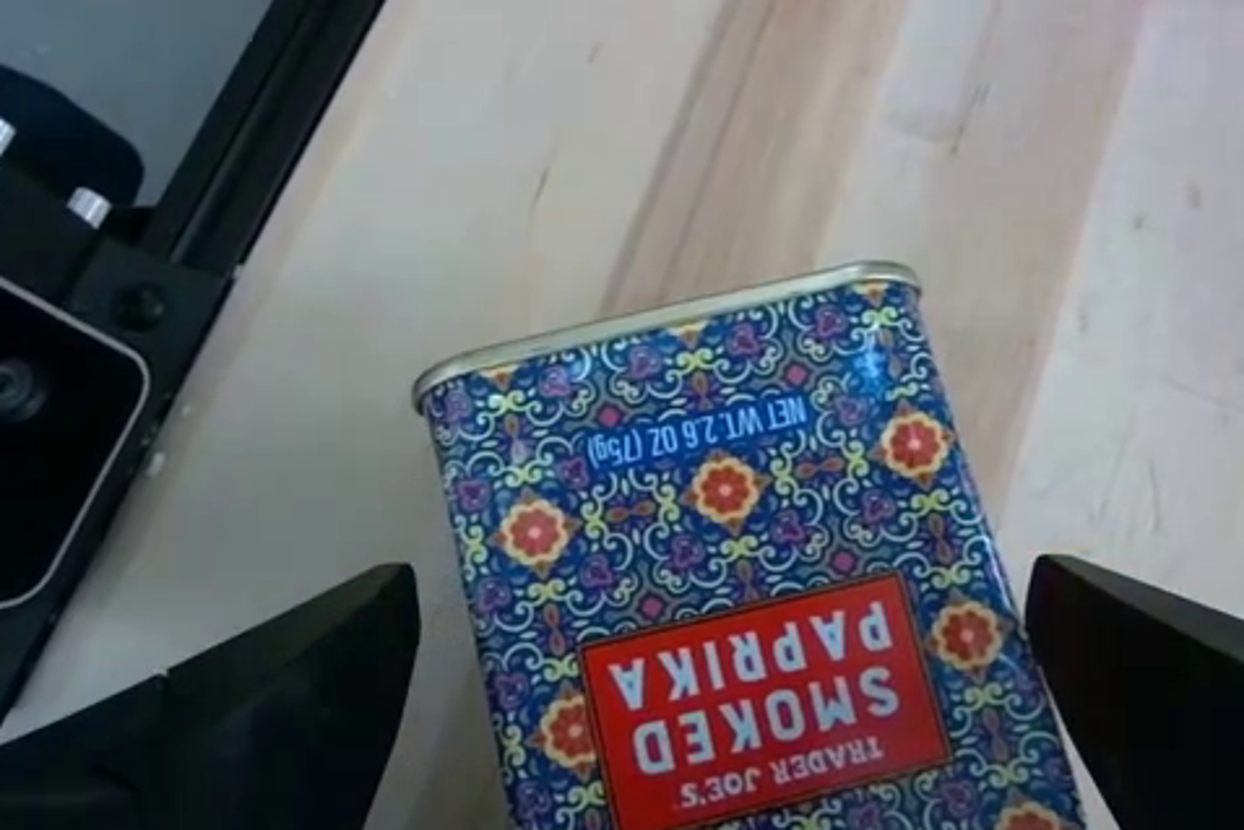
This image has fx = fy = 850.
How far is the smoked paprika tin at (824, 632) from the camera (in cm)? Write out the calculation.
Actual span ≈ 5.9 cm
Opposite edges: (493, 707), (1008, 591)
Span in the image = sqrt((1008 - 493)^2 + (707 - 591)^2) = 528 px
Distance = focal length * actual span / span in the image = 850 * 5.9 / 528 = 9.5 cm
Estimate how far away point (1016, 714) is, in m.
0.093
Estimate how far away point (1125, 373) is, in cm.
14.8
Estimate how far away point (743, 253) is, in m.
0.154
